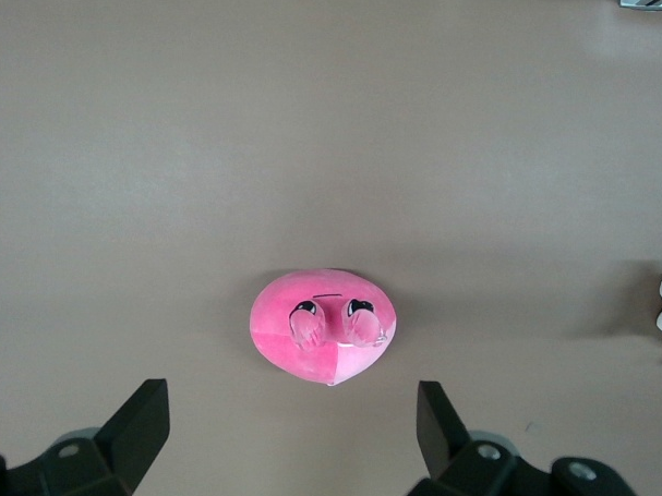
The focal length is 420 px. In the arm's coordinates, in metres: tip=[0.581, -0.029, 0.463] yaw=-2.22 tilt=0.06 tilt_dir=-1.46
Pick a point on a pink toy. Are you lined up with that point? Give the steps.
Pink toy: at (322, 323)
Where the gripper would land: (299, 282)
Gap right in the image ≈ 0.025 m
Gap up in the image ≈ -0.036 m
Image right, in the arm's axes = (cos(yaw), sin(yaw)) = (cos(-2.22), sin(-2.22)) = (-0.605, -0.797)
Image up, in the arm's axes = (-sin(yaw), cos(yaw)) = (0.797, -0.605)
Move = gap right · image right + gap up · image up = 0.025 · (-0.605, -0.797) + (-0.036) · (0.797, -0.605) = (-0.044, 0.002) m
Target = tip + move = (0.581, -0.029) + (-0.044, 0.002) = (0.537, -0.027) m
Distance to move = √((-0.044)² + 0.002²) = 0.044 m
Lined up (within 0.02 m)? 0.044 ≥ 0.02, so no
